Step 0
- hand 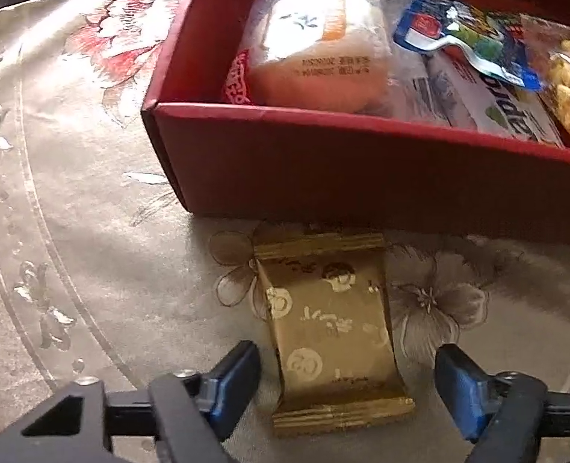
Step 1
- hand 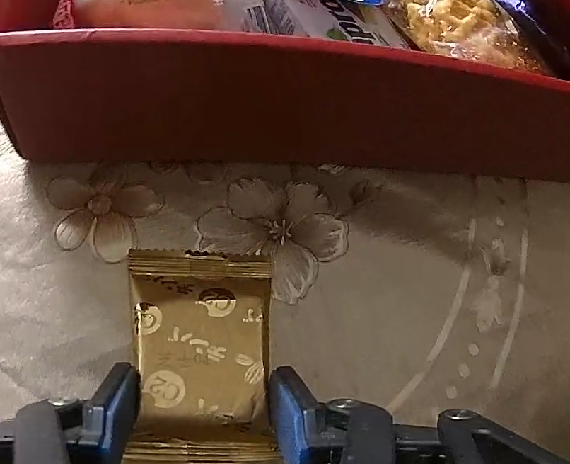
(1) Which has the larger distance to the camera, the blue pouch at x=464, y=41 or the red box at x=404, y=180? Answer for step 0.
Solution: The blue pouch is more distant.
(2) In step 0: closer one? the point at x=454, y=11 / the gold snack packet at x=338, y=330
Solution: Pretty sure it's the gold snack packet at x=338, y=330.
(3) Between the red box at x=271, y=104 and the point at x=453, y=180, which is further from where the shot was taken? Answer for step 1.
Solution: The point at x=453, y=180 is deeper.
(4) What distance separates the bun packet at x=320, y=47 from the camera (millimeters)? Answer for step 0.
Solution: It's 141 mm away.
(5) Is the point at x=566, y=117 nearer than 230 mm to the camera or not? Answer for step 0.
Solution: Yep
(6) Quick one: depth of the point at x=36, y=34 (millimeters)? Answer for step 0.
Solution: The camera is 219 mm from the point at x=36, y=34.
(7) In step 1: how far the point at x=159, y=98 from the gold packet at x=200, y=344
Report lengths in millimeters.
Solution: I get 76 mm.
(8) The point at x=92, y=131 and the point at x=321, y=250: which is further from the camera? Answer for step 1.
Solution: The point at x=321, y=250 is the farther one.
